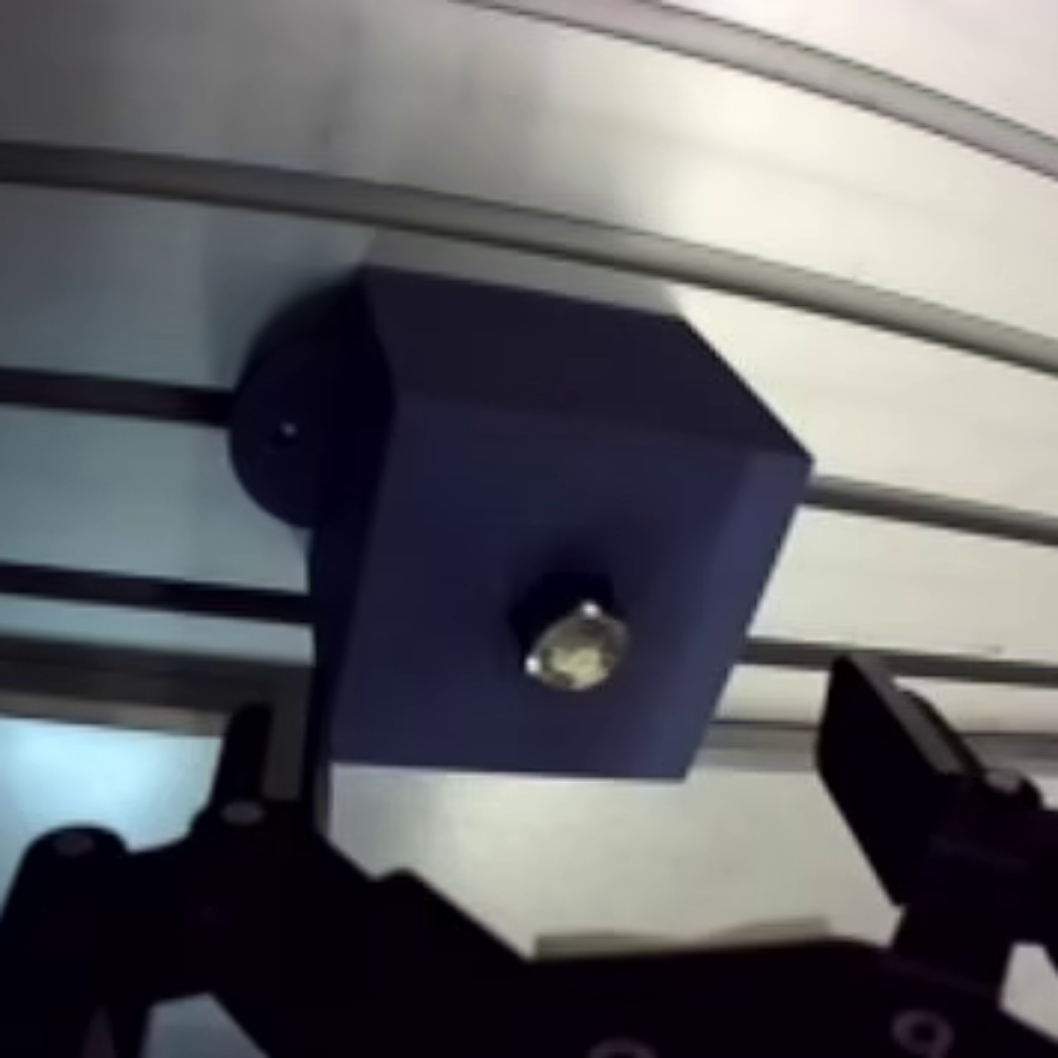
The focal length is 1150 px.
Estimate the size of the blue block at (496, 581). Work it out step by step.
Actual size ≈ 9.7 cm
Edges: (465, 771), (545, 295)
Size in the image = sqrt((545 - 465)^2 + (771 - 295)^2) = 483 px
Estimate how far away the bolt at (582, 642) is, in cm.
20.0
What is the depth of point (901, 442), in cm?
26.9
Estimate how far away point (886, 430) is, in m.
0.267
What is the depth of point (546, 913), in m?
0.332
